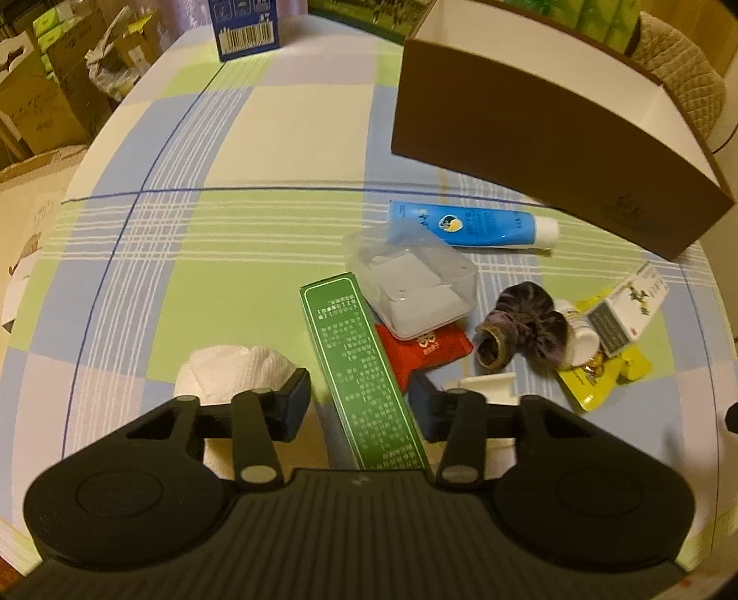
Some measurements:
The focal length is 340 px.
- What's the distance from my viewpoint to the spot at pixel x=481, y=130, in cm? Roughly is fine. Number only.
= 25
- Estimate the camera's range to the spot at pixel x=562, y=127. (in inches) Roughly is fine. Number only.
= 8
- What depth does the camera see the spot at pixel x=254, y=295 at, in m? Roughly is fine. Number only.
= 0.24
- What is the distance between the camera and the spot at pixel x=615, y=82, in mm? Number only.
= 310
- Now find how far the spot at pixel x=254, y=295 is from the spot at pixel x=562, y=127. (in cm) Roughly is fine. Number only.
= 27
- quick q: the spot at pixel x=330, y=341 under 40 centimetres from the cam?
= Yes.
